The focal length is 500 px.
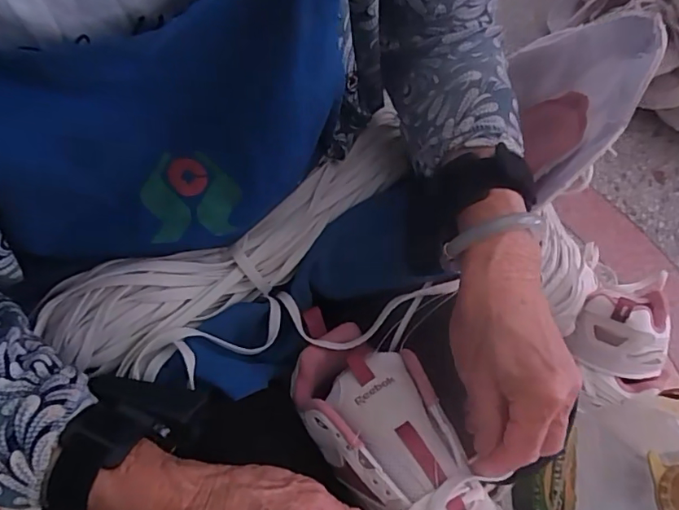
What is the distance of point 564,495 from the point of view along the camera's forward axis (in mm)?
516

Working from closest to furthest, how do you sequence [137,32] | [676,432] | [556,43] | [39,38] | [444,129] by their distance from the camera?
[39,38] → [137,32] → [444,129] → [556,43] → [676,432]

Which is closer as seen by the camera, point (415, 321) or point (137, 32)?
point (137, 32)

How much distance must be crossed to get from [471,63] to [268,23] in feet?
0.47

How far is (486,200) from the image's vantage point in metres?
0.30

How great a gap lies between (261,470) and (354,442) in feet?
0.22

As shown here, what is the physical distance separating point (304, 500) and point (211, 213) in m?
0.18

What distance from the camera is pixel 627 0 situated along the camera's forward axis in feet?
3.26

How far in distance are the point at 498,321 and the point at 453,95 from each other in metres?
0.15

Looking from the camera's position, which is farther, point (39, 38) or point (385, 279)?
point (385, 279)

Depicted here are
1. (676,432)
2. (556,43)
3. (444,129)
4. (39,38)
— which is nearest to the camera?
(39,38)

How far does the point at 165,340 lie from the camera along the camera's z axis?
0.34 m

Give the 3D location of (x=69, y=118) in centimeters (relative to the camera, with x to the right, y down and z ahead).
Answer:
(-14.0, -7.1, 25.8)

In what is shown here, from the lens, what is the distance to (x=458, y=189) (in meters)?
0.32

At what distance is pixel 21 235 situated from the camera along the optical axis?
1.036 ft

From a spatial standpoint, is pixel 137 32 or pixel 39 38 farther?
pixel 137 32

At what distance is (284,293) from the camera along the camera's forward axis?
402 millimetres

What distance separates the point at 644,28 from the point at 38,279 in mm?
466

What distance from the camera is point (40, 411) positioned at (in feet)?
0.83

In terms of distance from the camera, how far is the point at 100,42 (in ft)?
0.76

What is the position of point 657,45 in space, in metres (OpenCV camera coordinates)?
(0.208, -0.137, 0.327)

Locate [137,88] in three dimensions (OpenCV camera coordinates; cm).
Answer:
(-10.4, -8.6, 25.8)

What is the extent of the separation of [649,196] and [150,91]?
935mm
